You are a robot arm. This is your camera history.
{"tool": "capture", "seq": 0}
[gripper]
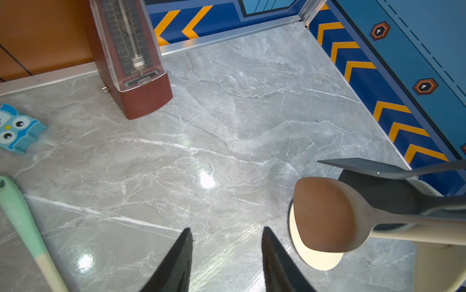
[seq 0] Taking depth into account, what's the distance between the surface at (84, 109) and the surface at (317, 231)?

roughly 41.2 cm

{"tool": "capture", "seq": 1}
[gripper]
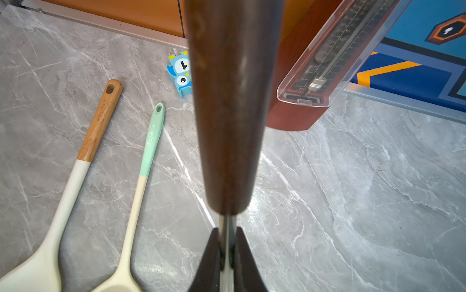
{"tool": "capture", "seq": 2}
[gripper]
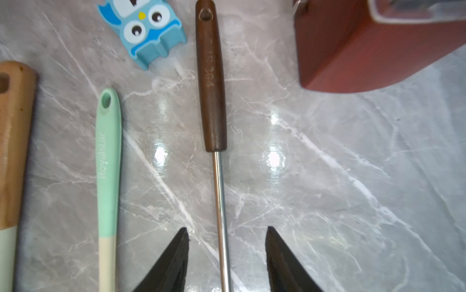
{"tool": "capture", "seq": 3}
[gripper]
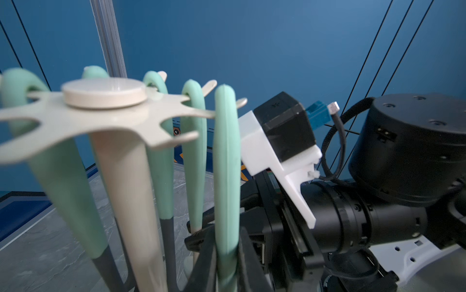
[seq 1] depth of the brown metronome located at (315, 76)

The depth is 19.4 cm.

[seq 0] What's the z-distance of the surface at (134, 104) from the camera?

Maybe 26.8 cm.

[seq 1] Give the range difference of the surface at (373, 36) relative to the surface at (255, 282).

9.0 cm behind.

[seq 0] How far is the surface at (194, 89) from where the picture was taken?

Roughly 35.3 cm from the viewpoint.

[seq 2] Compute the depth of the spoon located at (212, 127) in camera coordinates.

Its depth is about 12.6 cm.

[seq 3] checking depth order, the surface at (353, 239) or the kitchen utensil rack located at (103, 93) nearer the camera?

Pretty sure it's the kitchen utensil rack located at (103, 93).

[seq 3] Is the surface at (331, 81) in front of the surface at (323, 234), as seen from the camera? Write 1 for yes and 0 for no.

0

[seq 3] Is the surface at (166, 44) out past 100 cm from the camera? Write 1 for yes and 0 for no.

0

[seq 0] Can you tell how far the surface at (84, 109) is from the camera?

I'd say 27.5 cm.

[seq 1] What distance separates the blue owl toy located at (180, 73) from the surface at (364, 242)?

I get 38.4 cm.

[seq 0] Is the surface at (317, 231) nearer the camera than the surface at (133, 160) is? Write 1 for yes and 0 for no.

1

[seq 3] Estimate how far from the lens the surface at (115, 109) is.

About 6.3 cm.

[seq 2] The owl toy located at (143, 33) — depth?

Maybe 12.9 cm.

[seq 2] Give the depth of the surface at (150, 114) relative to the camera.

About 14.4 cm.

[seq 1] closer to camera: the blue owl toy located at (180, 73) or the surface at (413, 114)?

Going with the blue owl toy located at (180, 73).

